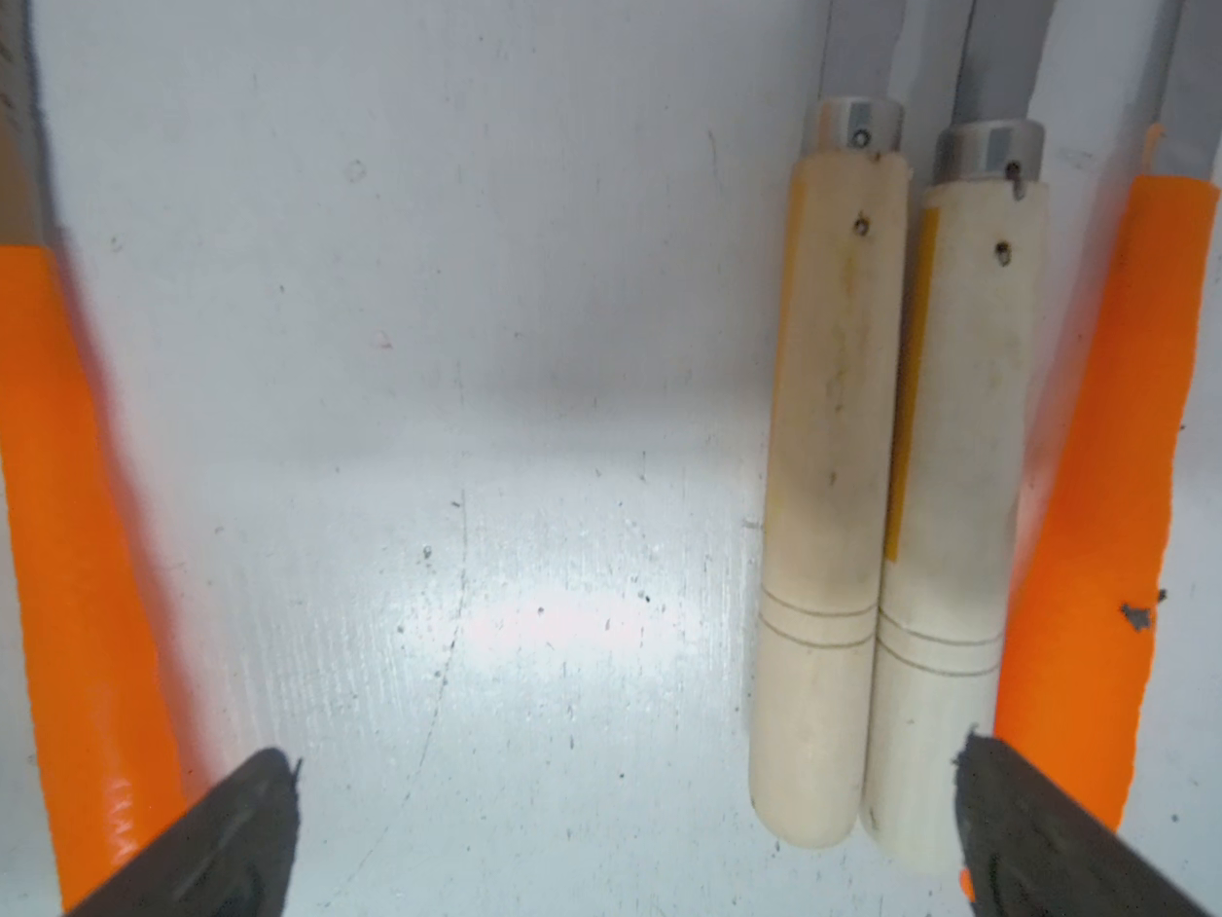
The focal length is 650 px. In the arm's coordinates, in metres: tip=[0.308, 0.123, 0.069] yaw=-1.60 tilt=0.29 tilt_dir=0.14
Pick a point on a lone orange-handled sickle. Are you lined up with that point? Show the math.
Lone orange-handled sickle: pixel (62, 504)
Going straight down, the gripper lands at: (588, 590)
Gap right in the picture ≈ -0.111 m
Gap up in the picture ≈ 0.020 m
Picture right, in the arm's axes = (cos(yaw), sin(yaw)) = (cos(-1.60), sin(-1.60)) = (-0.029, -1.000)
Picture up, in the arm's axes = (-sin(yaw), cos(yaw)) = (1.000, -0.029)
Move = gap right × picture right + gap up × picture up = -0.111 × (-0.029, -1.000) + 0.020 × (1.000, -0.029) = (0.023, 0.110) m
New position = tip + move = (0.308, 0.123) + (0.023, 0.110) = (0.331, 0.233) m
Distance to move = √(0.023² + 0.110²) = 0.112 m
Lined up (within 0.02 m)? 0.112 ≥ 0.02, so no
